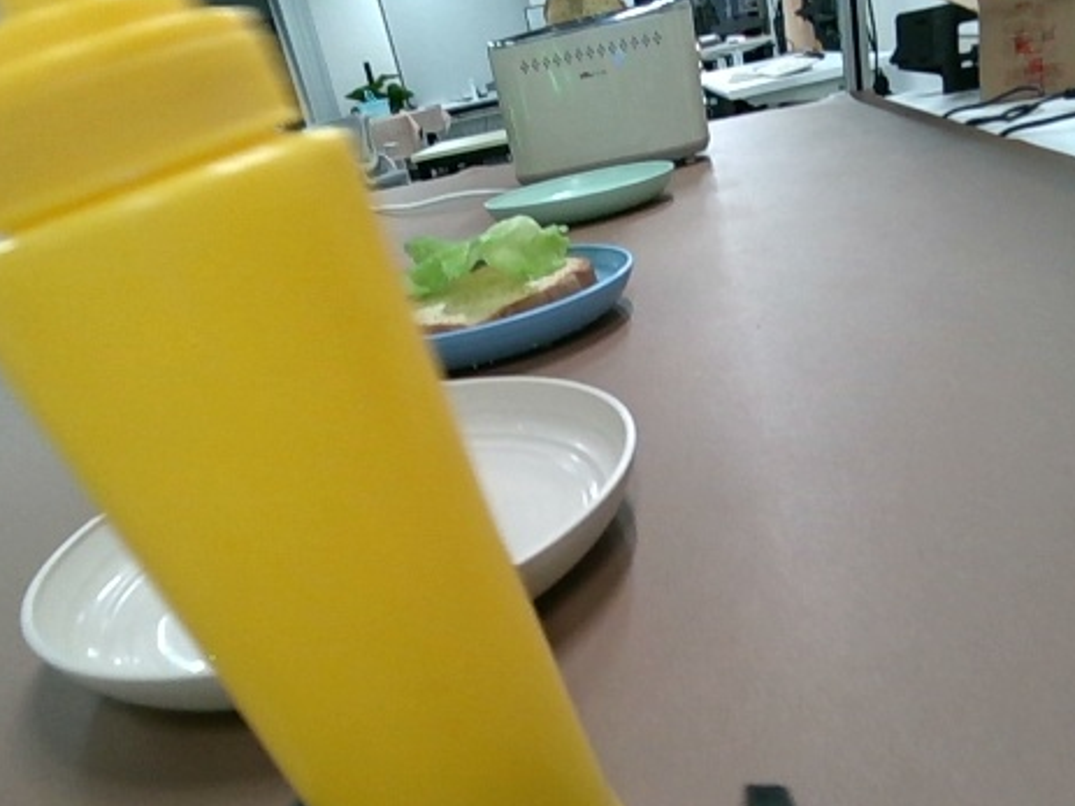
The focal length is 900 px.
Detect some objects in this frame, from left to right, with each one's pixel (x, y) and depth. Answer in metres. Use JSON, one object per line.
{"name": "bread slice", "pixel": [486, 296], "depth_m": 0.531}
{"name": "blue plate", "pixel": [507, 337], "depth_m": 0.473}
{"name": "green lettuce", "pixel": [516, 247], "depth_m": 0.539}
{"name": "white plate", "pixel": [551, 458], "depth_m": 0.322}
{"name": "white toaster", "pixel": [614, 87], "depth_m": 1.056}
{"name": "green plate", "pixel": [623, 198], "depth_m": 0.850}

